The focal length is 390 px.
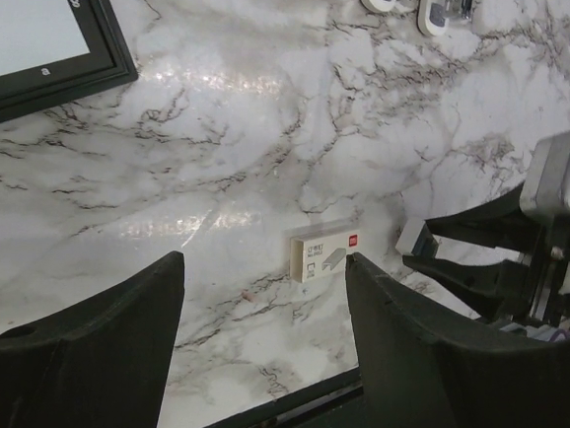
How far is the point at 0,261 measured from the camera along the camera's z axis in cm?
17.0

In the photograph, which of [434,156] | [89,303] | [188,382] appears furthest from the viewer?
[434,156]

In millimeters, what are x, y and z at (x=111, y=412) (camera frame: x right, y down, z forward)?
(-38, 44, 85)

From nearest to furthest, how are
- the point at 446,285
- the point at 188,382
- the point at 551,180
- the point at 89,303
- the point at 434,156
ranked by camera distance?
the point at 89,303, the point at 551,180, the point at 188,382, the point at 446,285, the point at 434,156

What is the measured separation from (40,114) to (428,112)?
0.283m

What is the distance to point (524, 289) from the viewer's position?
206mm

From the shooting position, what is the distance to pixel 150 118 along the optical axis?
7.63 inches

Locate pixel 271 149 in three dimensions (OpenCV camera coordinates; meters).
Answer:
(-0.008, -0.040, 0.242)

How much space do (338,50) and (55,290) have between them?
0.218 metres

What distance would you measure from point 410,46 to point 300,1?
11.0cm

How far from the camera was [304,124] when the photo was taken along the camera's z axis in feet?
0.827

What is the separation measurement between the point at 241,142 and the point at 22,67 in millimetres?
113

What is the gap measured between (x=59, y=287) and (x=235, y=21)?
16.5 cm

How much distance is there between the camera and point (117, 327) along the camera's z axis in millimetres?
88

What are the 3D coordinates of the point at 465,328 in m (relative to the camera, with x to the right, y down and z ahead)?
(0.035, 0.022, 0.075)

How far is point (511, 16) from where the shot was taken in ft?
1.213

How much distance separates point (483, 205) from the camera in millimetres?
272

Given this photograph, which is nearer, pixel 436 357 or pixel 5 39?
pixel 436 357

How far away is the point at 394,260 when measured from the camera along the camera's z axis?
1.136 ft

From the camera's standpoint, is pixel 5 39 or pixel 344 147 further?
pixel 344 147

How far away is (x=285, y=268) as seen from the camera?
0.271 meters

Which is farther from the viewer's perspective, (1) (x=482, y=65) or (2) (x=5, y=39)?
(1) (x=482, y=65)

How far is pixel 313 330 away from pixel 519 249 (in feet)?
0.544
